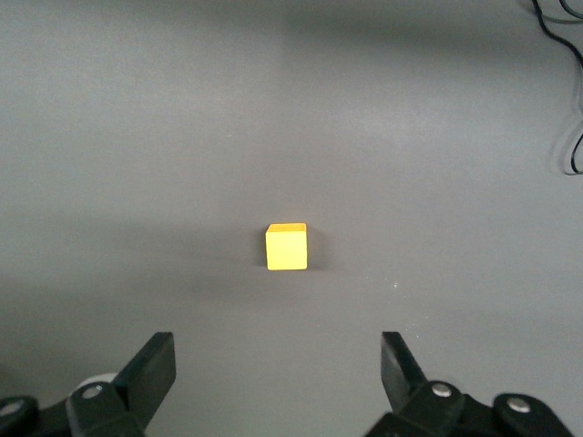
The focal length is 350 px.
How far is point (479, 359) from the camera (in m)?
0.52
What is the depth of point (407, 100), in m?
0.45
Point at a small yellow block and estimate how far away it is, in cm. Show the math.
Location: (286, 238)
Endpoints: (266, 247), (306, 246)
Apparent size = sqrt((306 - 266)^2 + (247 - 246)^2) = 40 px
Actual size ≈ 5.0 cm
Distance = focal length * actual size / apparent size = 350 * 5.0 / 40 = 43.8 cm
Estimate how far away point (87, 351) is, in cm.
54.1
